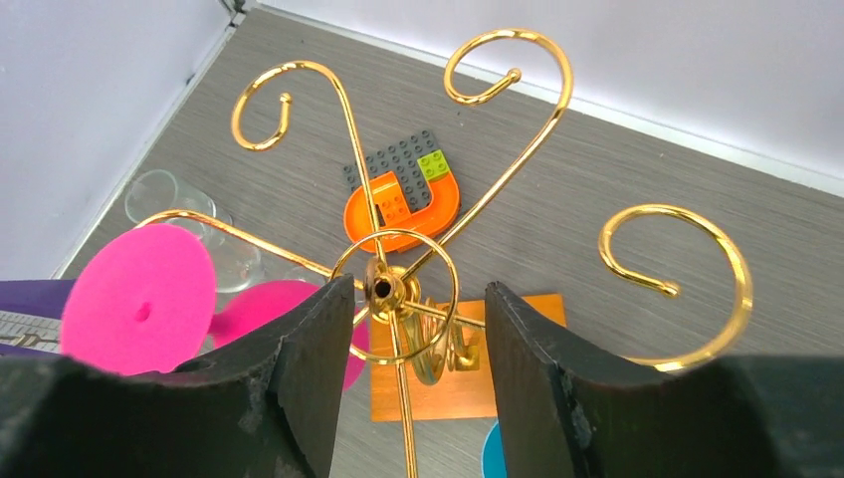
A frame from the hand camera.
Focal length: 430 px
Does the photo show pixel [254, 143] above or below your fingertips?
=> above
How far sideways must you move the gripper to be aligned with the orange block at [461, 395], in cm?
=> 4.1 centimetres right
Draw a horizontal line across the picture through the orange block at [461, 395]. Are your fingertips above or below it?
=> above
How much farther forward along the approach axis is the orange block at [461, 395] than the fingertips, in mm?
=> around 77 millimetres
